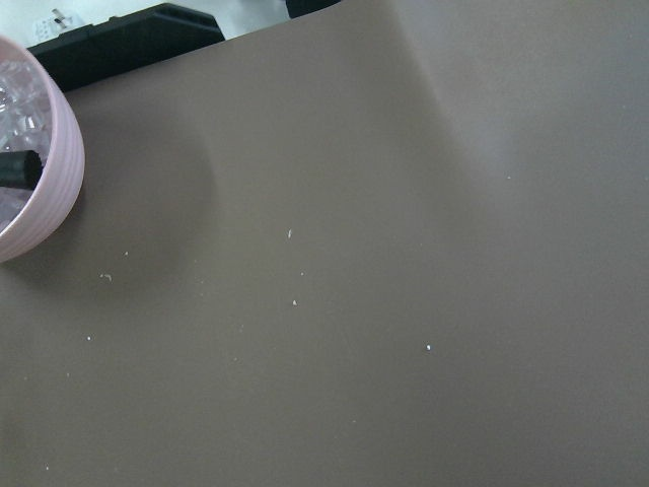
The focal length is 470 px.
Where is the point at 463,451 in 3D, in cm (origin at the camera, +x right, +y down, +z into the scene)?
(10.6, 15.7, 36.0)

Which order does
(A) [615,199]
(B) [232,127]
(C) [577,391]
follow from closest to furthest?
(C) [577,391] < (A) [615,199] < (B) [232,127]

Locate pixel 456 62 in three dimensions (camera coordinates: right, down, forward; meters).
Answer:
(0.118, -0.165, 0.422)

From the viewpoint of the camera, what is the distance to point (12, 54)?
36.7 centimetres

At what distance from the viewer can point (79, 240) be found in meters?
0.426

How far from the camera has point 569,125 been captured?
401mm

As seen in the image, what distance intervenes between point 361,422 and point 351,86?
0.289m

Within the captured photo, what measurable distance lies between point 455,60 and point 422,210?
0.143 meters

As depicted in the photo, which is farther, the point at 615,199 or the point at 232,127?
the point at 232,127

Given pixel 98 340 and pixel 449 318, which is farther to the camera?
pixel 98 340

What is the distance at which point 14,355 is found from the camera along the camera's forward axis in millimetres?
411

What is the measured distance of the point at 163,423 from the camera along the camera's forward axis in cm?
38.7

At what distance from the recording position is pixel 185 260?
0.412 meters

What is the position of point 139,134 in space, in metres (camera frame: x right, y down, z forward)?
(-0.174, -0.105, 0.441)

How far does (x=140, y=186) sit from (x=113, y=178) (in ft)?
0.094

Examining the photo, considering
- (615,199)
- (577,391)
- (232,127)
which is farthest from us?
(232,127)

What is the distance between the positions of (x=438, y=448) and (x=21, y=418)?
0.347m

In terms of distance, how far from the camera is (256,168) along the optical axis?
42.2 centimetres

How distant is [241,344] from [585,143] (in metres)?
0.334

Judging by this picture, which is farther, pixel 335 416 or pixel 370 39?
pixel 370 39

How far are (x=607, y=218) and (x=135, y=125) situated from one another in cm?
42.3

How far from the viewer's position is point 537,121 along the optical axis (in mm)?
404

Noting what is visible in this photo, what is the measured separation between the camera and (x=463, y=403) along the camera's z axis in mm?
366
